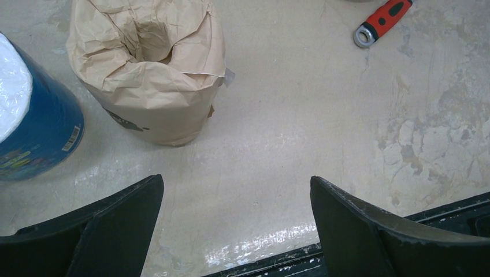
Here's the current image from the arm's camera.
In this photo, the way the blue-wrapped roll seen at (34, 115) must go, left or right, to reach the tan roll seen at (150, 69) is right.
Looking at the image, the tan roll seen at (150, 69) is positioned relative to the blue-wrapped roll seen at (34, 115) in this vertical direction: up.
